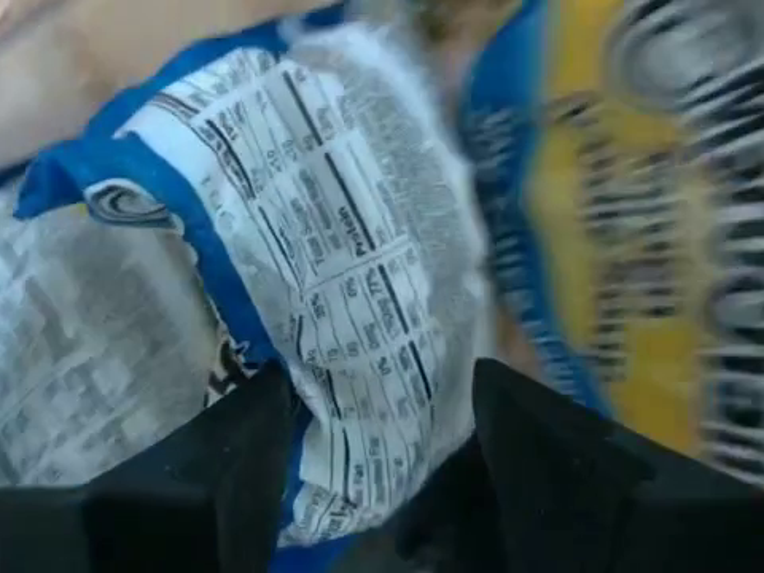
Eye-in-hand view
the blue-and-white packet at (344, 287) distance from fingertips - 2 centimeters
